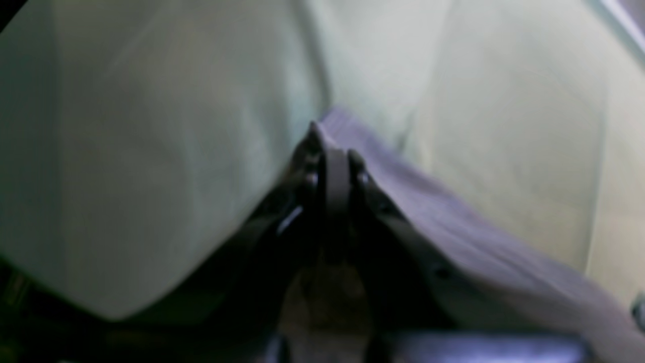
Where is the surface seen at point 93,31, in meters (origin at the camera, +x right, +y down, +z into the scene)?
(-0.186, -0.121, 0.213)

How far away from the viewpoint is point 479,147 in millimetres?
287

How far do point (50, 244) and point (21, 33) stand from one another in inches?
6.39

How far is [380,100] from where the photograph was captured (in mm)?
266

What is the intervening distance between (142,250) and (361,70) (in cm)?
23.9

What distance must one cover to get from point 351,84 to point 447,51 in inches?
5.04

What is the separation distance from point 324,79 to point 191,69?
0.373ft

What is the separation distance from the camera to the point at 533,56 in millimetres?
337

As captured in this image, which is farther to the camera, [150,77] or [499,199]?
[499,199]

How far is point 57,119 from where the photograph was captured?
0.193 meters

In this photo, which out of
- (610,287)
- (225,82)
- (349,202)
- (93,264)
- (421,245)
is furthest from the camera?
(610,287)

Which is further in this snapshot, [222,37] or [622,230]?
[622,230]

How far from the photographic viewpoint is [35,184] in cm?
18.1

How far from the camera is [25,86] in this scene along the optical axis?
19.2cm

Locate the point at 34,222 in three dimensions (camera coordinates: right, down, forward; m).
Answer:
(-0.194, 0.025, 0.177)

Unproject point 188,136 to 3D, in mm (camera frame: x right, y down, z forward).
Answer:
(-109, -37, 213)

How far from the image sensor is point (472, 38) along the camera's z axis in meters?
0.316

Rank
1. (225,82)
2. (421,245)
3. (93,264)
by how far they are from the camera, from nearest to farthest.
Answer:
(421,245), (93,264), (225,82)

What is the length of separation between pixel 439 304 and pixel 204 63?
0.249 m

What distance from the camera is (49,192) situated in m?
0.182

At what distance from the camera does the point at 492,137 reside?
0.966 ft

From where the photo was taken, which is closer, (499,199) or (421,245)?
(421,245)

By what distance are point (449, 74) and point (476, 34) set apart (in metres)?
0.076
